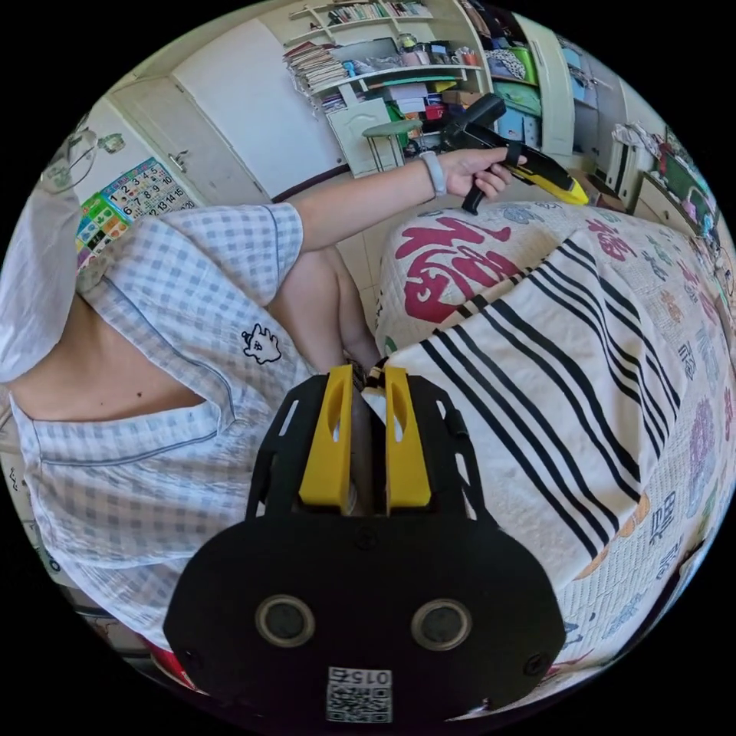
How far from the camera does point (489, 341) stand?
17.4 centimetres

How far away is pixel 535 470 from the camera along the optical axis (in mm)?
128

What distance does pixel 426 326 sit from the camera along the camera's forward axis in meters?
0.22

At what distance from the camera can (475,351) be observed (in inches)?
6.97

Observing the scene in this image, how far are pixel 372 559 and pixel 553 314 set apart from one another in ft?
0.77

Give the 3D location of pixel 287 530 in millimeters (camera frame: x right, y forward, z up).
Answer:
(-21, 45, -41)

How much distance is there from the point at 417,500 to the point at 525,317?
193 mm

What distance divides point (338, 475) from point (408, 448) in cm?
2.6

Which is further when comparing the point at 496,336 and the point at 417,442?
the point at 496,336

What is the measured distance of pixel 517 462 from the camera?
0.14 meters

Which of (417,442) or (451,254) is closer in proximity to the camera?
(417,442)

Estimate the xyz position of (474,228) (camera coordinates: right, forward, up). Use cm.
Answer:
(14.5, 23.1, 19.3)

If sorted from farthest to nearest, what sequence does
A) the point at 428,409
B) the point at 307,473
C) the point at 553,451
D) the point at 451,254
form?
1. the point at 451,254
2. the point at 553,451
3. the point at 428,409
4. the point at 307,473

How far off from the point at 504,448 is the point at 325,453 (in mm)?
148

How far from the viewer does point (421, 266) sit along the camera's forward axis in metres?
0.24

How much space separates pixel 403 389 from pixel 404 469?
0.134 ft

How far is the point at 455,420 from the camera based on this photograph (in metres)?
0.08

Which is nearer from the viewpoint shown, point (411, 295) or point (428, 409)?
point (428, 409)

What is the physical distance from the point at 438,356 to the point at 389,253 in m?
0.18

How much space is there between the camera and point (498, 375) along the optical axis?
0.535 ft

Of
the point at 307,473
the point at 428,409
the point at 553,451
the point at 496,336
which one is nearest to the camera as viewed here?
the point at 307,473

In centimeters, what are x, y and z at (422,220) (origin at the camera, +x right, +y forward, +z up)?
(8.0, 25.8, 21.7)

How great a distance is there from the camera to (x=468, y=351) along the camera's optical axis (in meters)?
0.18
